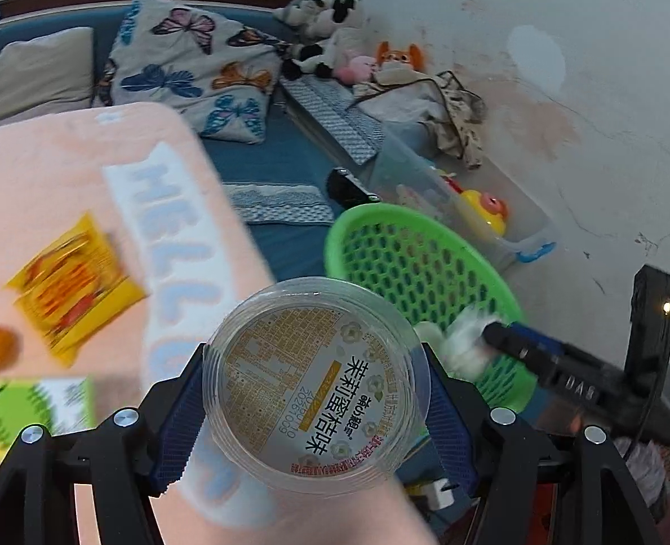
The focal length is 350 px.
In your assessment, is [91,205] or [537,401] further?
[537,401]

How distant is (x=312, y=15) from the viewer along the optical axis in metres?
1.03

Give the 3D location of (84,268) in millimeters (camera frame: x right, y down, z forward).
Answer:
(-182, -1, 205)

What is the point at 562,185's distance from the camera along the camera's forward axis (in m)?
0.72

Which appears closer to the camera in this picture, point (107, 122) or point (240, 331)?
point (240, 331)

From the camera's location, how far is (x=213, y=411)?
102mm

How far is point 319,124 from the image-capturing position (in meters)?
1.05

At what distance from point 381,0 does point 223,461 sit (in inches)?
53.95

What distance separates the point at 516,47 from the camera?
693 mm

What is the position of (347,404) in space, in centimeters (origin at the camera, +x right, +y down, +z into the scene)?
(0.5, 4.3, 10.6)

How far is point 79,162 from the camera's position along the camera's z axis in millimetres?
306

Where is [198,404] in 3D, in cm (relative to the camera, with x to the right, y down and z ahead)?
(-4.2, 4.2, 9.7)

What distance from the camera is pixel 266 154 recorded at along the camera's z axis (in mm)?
995

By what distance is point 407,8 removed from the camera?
2.970 feet

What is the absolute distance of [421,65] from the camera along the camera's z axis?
95.5cm

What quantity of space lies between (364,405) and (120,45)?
116.1 centimetres

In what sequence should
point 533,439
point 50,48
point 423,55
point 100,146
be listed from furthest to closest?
1. point 423,55
2. point 50,48
3. point 100,146
4. point 533,439

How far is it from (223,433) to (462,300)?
1.333 feet

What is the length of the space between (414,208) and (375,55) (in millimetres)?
644

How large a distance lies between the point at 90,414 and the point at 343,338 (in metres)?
0.15

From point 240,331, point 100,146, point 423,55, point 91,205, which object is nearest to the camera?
point 240,331

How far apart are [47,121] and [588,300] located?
3.845 ft

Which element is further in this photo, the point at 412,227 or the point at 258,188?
the point at 258,188
